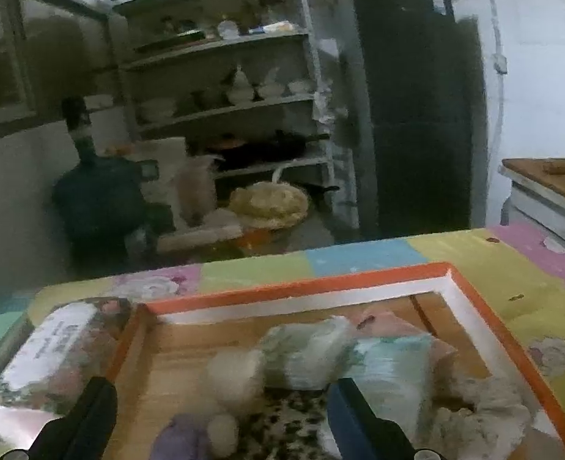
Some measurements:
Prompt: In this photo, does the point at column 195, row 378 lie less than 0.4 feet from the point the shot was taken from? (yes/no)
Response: No

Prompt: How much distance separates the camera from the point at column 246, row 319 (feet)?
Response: 1.1

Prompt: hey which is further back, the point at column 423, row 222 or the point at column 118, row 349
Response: point at column 423, row 222

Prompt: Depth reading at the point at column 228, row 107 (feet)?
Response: 5.9

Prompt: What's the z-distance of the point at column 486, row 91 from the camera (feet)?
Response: 5.7

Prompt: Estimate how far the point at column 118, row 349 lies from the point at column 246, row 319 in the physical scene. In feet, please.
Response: 0.4

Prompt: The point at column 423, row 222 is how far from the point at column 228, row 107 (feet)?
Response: 3.9

